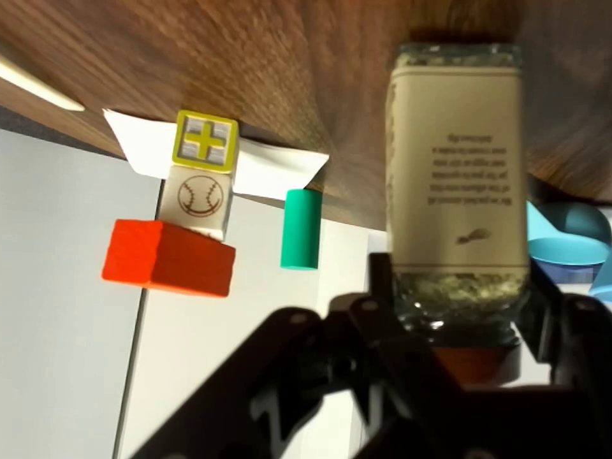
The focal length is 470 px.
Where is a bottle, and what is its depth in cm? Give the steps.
Position in the image: (456, 166)
Edges: (387, 216), (525, 211)
Size in pixels = √((525 − 387)² + (216 − 211)²) = 138 px
True size ≈ 4.3 cm
Distance from the camera = focal length × true size / size in pixels = 470 × 4.3 / 138 = 14.6 cm
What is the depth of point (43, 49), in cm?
19.0
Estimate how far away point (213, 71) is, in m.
0.19
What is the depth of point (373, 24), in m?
0.15
